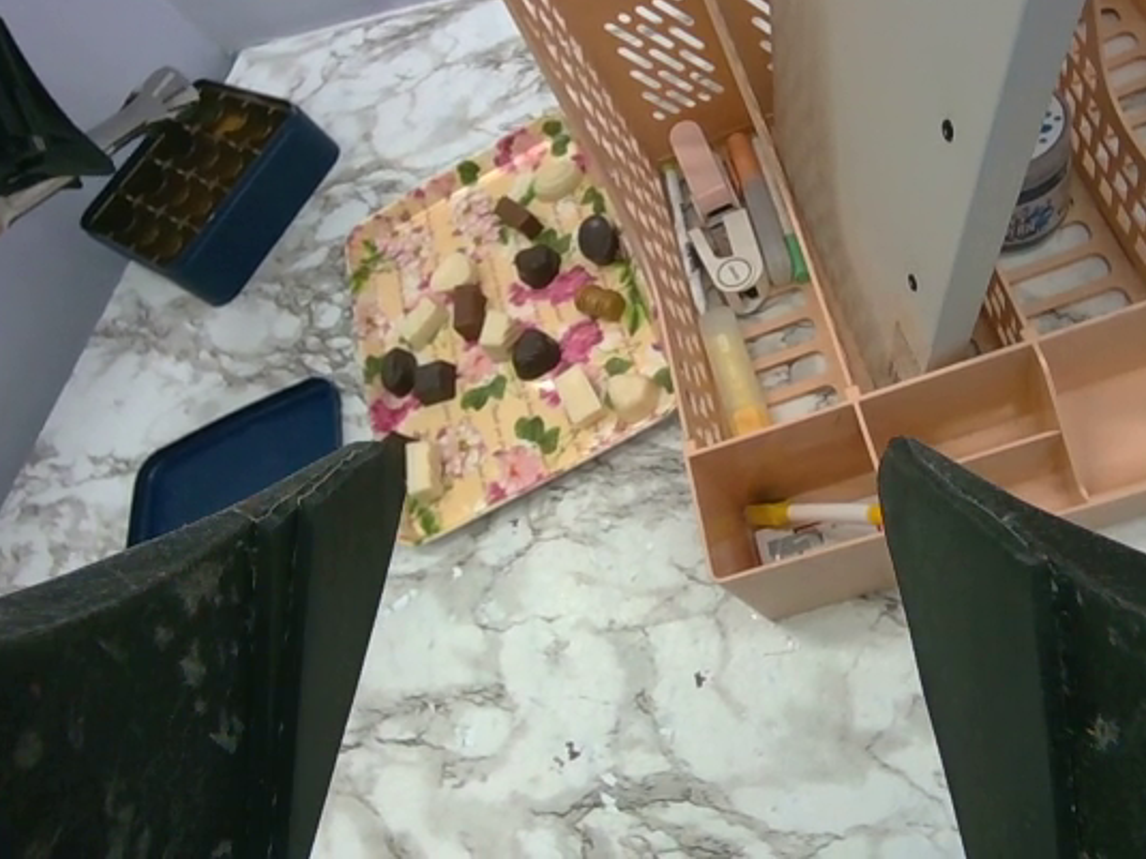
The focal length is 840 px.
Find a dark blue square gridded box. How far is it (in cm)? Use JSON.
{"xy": [202, 200], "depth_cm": 72.9}
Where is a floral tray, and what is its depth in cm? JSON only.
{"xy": [506, 440], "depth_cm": 54.2}
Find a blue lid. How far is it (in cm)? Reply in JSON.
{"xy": [264, 442], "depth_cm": 62.8}
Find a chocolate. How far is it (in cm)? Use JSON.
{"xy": [536, 354], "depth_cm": 54.6}
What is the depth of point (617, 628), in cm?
46.2
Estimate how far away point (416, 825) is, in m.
0.452
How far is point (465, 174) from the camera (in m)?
0.671
